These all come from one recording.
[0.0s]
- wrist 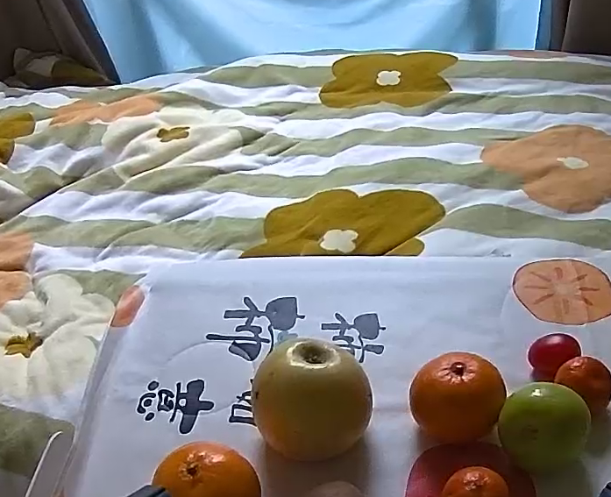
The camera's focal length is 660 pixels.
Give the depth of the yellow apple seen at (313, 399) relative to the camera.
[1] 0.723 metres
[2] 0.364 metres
2
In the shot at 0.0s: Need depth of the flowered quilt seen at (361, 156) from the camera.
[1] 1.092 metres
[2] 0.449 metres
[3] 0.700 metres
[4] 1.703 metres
1
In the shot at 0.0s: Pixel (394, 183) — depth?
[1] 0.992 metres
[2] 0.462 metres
1
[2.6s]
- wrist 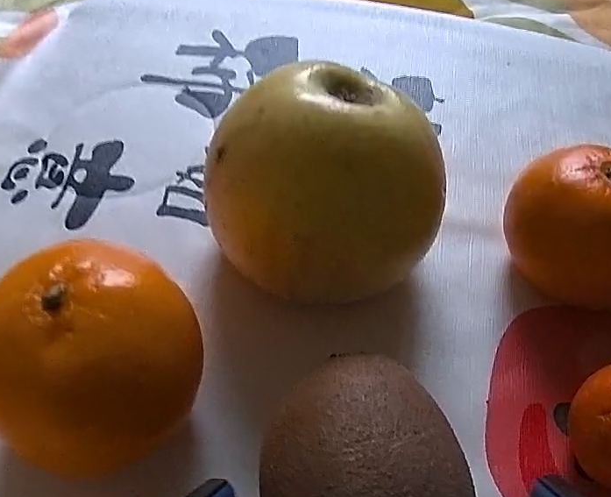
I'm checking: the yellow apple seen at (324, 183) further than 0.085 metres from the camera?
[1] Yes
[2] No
1
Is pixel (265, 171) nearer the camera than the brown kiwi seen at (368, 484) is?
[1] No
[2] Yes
1
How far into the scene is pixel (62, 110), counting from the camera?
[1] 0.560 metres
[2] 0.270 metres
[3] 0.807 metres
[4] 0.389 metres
2
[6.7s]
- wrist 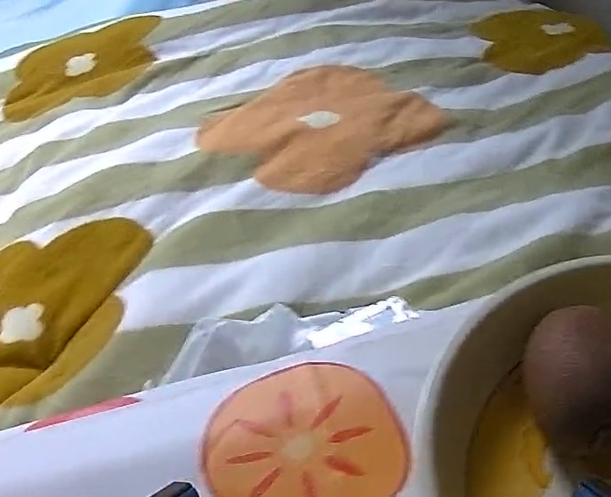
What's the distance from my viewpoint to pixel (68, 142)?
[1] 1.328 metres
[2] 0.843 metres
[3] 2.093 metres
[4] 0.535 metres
2
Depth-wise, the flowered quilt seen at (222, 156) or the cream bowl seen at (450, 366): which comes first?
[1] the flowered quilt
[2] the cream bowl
2
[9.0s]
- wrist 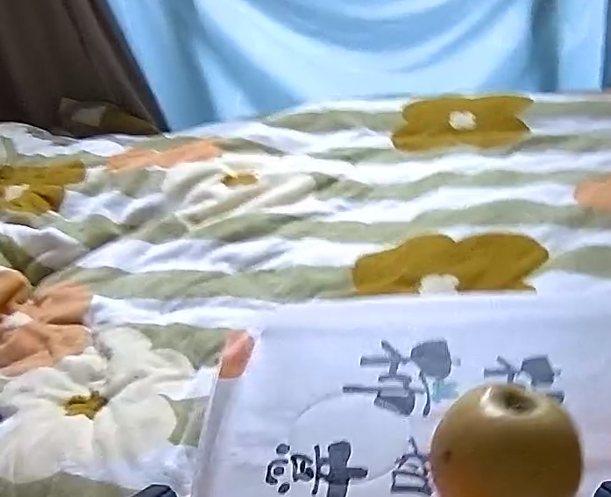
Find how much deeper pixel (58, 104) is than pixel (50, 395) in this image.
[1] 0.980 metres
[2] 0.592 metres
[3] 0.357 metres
1
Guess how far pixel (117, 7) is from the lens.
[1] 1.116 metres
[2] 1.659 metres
2
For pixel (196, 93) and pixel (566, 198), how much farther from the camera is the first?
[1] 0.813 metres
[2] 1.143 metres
1
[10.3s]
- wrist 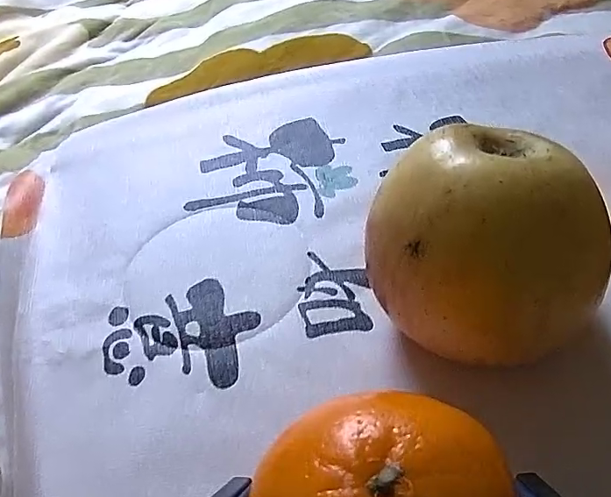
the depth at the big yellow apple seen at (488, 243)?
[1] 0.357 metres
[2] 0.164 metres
2
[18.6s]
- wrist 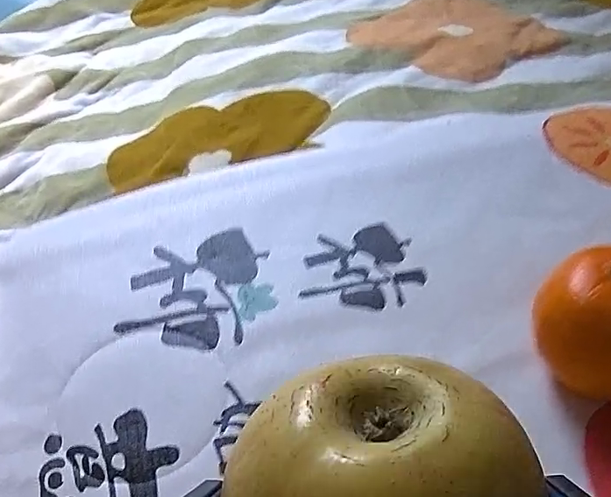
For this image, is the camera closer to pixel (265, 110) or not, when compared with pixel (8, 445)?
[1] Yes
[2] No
2
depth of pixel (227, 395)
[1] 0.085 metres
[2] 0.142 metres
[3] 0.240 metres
3
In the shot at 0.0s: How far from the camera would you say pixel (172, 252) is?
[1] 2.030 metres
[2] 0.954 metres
2
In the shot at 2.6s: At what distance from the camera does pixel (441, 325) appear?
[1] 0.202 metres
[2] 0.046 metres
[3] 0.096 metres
1
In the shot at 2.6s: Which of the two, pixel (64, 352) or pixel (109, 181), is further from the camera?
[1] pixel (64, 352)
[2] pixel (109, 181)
2
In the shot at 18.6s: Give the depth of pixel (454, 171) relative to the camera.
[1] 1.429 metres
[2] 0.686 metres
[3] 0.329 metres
3
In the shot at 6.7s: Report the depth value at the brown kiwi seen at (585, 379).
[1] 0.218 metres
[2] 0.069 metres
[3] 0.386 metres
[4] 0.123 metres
1
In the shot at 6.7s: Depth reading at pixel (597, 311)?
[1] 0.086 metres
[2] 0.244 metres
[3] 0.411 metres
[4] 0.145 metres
2
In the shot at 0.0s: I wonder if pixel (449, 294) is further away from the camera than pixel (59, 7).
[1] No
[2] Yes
1
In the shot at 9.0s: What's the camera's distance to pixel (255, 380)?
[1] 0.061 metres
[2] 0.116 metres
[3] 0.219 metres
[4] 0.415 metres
4
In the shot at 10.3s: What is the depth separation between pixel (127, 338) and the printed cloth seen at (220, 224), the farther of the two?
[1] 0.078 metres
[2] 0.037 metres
2
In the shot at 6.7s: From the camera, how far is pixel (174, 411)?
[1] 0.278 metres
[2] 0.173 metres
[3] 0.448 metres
1
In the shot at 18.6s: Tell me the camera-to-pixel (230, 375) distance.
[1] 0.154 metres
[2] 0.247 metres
2
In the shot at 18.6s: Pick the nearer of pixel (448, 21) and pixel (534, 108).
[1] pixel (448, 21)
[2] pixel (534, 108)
2
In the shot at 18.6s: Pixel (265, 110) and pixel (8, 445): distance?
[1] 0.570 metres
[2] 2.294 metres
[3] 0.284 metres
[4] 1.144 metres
1
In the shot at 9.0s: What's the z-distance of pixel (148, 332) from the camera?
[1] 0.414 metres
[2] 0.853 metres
2
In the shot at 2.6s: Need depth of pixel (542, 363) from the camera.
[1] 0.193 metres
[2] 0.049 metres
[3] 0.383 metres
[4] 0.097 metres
1
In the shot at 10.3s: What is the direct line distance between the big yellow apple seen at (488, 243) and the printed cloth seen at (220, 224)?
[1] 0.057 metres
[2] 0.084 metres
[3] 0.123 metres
3
